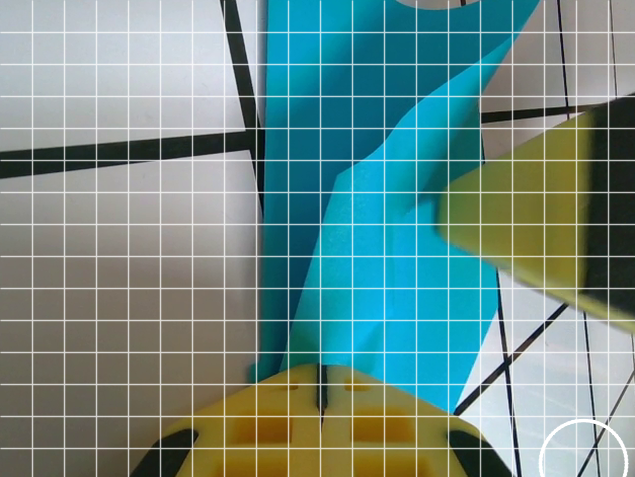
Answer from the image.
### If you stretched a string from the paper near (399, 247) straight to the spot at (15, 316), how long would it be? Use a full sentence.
The estimated distance from the spot at (15, 316) to the paper near (399, 247) is 8.7 cm.

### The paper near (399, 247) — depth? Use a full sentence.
The paper near (399, 247) is at a depth of 11.2 cm.

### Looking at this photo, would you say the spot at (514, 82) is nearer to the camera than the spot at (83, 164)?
nope

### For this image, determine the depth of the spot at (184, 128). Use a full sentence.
The spot at (184, 128) appears at a camera distance of 7.7 cm.

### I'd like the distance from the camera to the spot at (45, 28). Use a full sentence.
The depth at the spot at (45, 28) is 6.3 cm.

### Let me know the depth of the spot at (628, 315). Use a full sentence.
Measured from the camera, the spot at (628, 315) is 7.3 cm away.

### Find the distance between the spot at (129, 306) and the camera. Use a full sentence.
The distance between the lens and the spot at (129, 306) is 7.1 cm.

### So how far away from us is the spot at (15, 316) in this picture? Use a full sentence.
The range from the camera to the spot at (15, 316) is 6.0 cm.

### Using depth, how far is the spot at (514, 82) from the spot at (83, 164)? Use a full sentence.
The real-world distance between the spot at (514, 82) and the spot at (83, 164) is approximately 17.2 cm.

